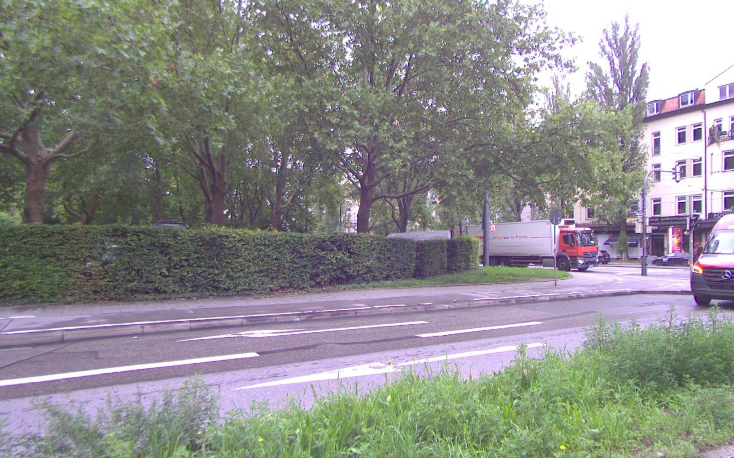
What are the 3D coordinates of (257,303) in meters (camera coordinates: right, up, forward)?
(-2.69, -1.74, 11.14)

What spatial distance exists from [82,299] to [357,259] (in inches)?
313

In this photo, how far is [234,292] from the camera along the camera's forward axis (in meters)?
12.8

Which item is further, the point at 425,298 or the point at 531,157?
the point at 531,157

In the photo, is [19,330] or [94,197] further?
[94,197]

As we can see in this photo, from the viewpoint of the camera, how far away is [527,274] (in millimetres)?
19941

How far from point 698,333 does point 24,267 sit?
12.6 m

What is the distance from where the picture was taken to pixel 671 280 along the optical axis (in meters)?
18.9

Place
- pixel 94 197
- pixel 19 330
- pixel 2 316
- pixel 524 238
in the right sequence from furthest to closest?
pixel 94 197 > pixel 524 238 > pixel 2 316 > pixel 19 330

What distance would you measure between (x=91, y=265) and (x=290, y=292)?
16.5 feet

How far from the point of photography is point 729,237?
13.6 m

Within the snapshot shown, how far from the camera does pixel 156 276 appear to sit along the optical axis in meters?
11.8

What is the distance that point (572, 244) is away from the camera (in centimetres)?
3174

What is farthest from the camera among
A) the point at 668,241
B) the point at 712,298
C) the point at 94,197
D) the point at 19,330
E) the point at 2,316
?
the point at 668,241

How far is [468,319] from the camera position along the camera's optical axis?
31.4 feet

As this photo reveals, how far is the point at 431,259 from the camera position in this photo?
65.6ft

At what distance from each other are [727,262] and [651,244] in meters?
57.2

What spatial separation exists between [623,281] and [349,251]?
11376mm

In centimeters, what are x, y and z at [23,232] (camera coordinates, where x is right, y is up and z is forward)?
(-775, -8, 1040)

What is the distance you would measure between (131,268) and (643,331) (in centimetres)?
1117

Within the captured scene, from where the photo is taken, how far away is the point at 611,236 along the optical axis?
61.9m

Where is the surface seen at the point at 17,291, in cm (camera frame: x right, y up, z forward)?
(-792, -137, 1040)

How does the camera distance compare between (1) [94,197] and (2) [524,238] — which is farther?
(1) [94,197]
